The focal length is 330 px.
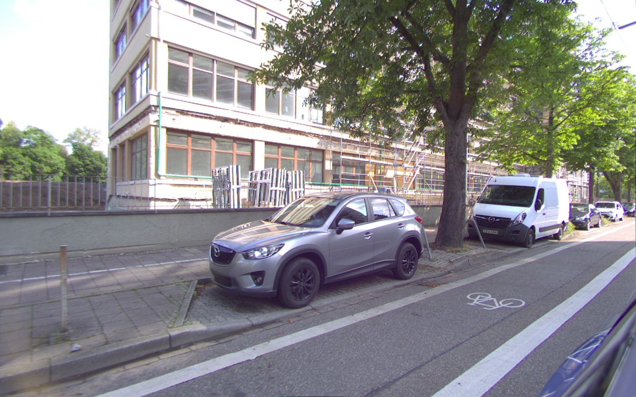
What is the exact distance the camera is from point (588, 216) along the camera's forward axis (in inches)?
693

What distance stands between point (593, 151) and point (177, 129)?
25229 mm

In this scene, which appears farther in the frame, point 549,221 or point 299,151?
point 299,151

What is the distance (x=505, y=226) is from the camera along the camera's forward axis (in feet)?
35.9

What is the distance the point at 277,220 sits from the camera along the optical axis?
579 cm

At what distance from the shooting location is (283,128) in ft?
70.6

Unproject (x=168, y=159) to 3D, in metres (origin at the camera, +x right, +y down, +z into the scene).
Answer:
(-10.03, -2.36, 22.63)

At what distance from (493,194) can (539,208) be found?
1975 millimetres

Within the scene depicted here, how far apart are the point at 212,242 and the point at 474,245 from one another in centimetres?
886

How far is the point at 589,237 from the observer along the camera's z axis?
1382 cm

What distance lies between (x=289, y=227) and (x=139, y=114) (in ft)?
48.6

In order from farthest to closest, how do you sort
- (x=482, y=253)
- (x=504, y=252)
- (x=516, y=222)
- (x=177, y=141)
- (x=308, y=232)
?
(x=177, y=141) > (x=516, y=222) > (x=504, y=252) > (x=482, y=253) > (x=308, y=232)

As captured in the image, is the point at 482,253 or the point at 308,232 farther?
the point at 482,253

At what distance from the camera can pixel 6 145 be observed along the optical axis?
67.9 metres

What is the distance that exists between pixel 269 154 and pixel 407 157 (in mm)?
13019

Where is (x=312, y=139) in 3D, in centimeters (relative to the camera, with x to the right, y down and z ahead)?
(-9, -372, 2301)

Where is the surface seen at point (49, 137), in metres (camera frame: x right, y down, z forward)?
(-56.06, -11.62, 69.81)

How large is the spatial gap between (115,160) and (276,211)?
21.3 metres

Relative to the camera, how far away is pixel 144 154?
52.9 feet

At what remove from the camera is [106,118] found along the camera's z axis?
25.0m

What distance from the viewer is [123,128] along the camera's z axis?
1951 centimetres

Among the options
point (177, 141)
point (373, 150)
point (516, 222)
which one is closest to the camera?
point (516, 222)

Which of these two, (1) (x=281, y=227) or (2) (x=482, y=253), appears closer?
(1) (x=281, y=227)
